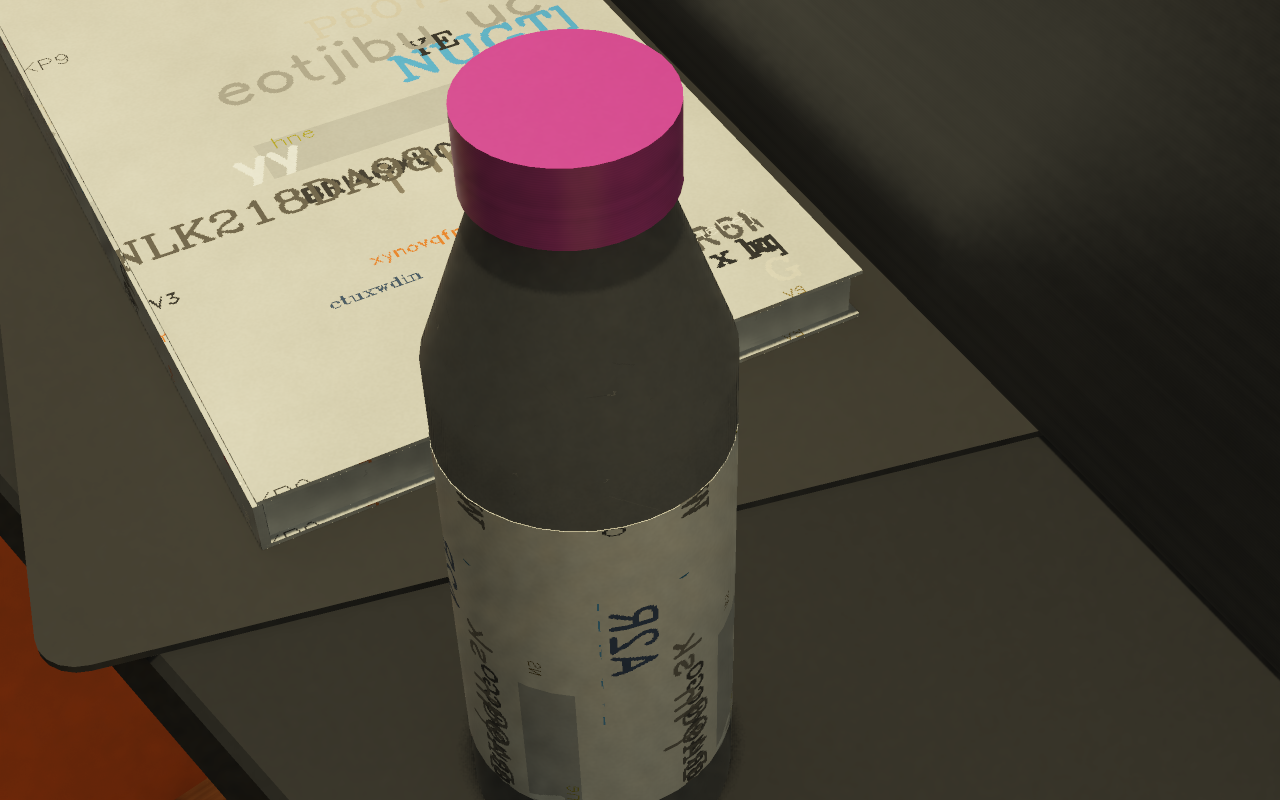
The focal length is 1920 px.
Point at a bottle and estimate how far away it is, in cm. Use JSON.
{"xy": [584, 430], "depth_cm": 25.5}
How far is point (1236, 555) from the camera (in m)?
0.348
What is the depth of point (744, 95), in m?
0.460
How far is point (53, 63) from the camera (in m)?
0.472
